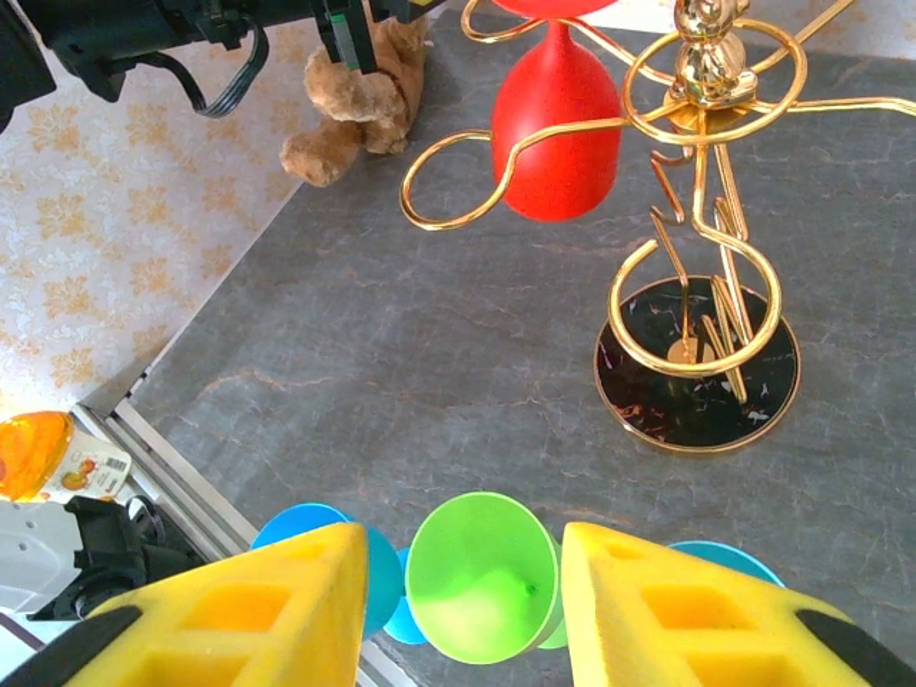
For the fingers to line up with the green cup at [478, 573], the hand should shift 9 millimetres to the right.
In the gripper's forward direction, the gap from the tips to the green cup at [478, 573] measures 188 millimetres.
To be aimed dead at the green cup at [478, 573], I should move in my camera view down.
